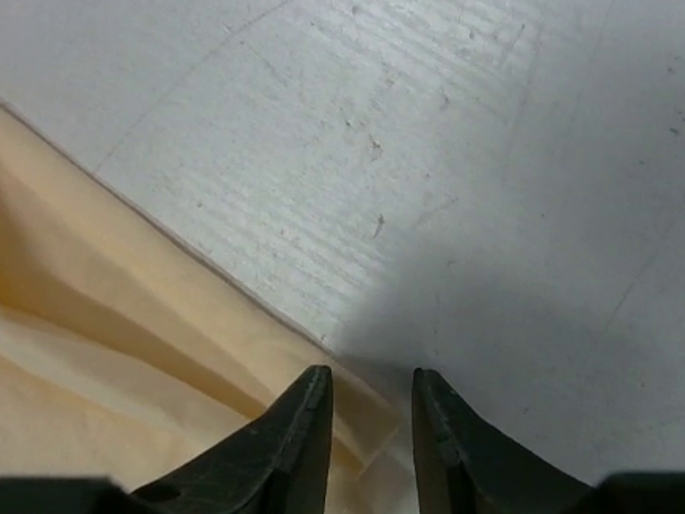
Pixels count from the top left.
<question>Which one is more distant from the lens: the point at x=0, y=368 or the point at x=671, y=378?</question>
<answer>The point at x=0, y=368 lies farther out.</answer>
<question>Which one is more distant from the lens: the point at x=577, y=209 or the point at x=388, y=343?</question>
<answer>The point at x=388, y=343 lies farther out.</answer>
<question>What depth does the camera see the point at x=38, y=197 at? (Unit: centimetres)</question>
<answer>Around 16.6 centimeters.</answer>
<question>Guess how far the point at x=142, y=396 is from the lens. (Unit: centimetres)</question>
<answer>Looks like 16.6 centimeters.</answer>
